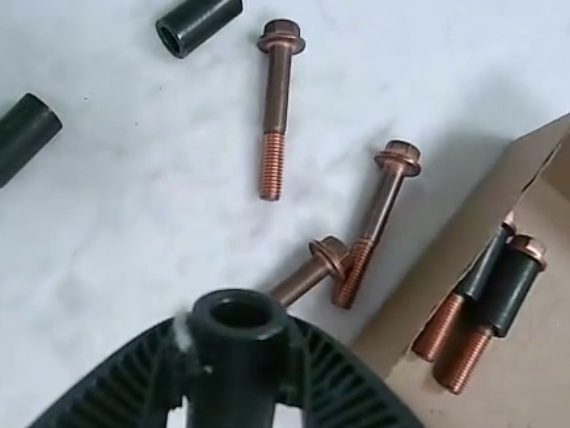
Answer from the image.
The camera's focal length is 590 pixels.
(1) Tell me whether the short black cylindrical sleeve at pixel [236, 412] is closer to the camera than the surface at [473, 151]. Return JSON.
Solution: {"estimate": true}
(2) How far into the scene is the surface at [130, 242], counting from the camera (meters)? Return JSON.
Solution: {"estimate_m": 0.232}
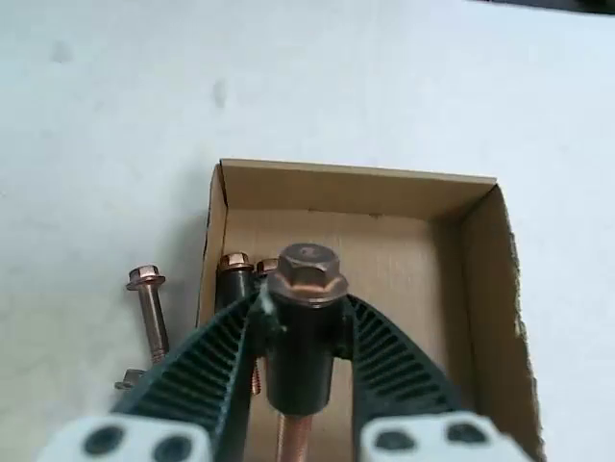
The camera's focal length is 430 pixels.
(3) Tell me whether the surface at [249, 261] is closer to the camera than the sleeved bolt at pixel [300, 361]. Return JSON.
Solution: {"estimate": false}
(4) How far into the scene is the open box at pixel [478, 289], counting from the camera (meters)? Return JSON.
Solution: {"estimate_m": 0.248}
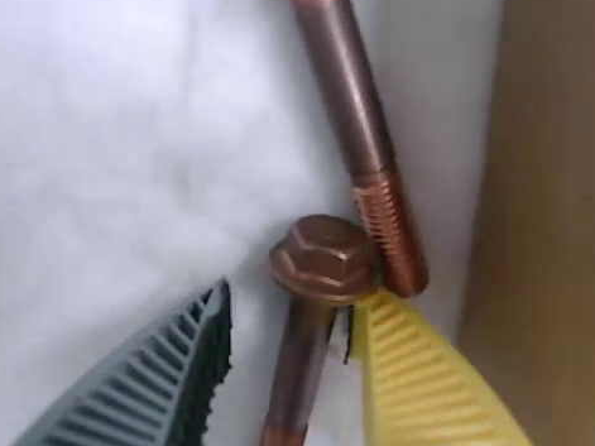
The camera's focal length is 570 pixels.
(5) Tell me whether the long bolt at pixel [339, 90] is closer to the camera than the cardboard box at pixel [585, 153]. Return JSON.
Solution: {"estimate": false}
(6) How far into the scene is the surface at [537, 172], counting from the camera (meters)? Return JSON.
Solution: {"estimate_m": 0.098}
